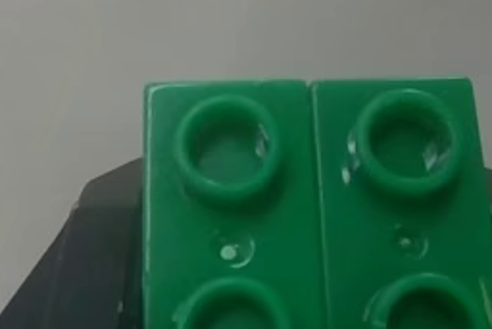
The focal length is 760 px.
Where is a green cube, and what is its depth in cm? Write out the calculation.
Pixel: (233, 295)
Endpoints: (142, 260), (319, 258)
Size in pixels = √((319 - 142)² + (260 - 258)²) = 177 px
Real size ≈ 1.7 cm
Distance from the camera = focal length × real size / size in pixels = 760 × 1.7 / 177 = 7.3 cm
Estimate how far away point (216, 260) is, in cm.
7.1
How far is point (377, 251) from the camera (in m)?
0.071
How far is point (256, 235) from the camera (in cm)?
7.2
